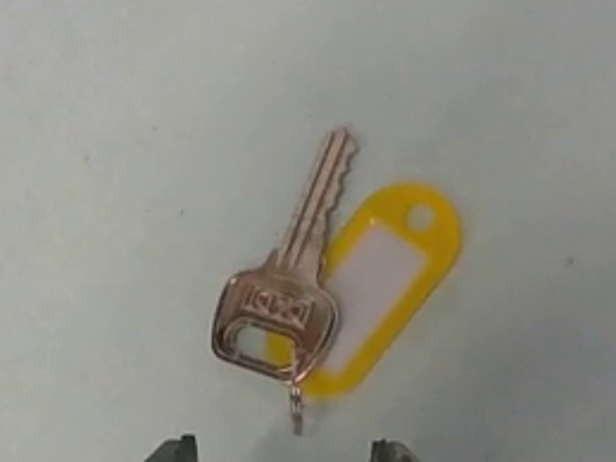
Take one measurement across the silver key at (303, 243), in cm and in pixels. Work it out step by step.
Actual size: about 5.3 cm
Opposite edges: (257, 372), (344, 130)
Apparent size = sqrt((344 - 257)^2 + (372 - 130)^2) = 257 px
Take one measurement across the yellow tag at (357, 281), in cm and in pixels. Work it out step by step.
Actual size: about 2.1 cm
Opposite edges: (327, 257), (407, 321)
Apparent size = sqrt((407 - 327)^2 + (321 - 257)^2) = 102 px
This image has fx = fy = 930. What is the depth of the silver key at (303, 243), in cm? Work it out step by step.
Distance = focal length * actual size / apparent size = 930 * 5.3 / 257 = 19.2 cm
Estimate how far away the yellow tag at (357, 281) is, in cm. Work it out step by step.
Distance = focal length * actual size / apparent size = 930 * 2.1 / 102 = 19.1 cm
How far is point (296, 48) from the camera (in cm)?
19.6
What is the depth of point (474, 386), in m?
0.181
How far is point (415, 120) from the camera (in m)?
0.190
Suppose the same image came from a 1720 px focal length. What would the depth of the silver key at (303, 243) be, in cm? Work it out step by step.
Distance = focal length * actual size / apparent size = 1720 * 5.3 / 257 = 35.5 cm
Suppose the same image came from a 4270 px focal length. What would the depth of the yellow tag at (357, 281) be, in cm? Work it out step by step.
Distance = focal length * actual size / apparent size = 4270 * 2.1 / 102 = 87.9 cm
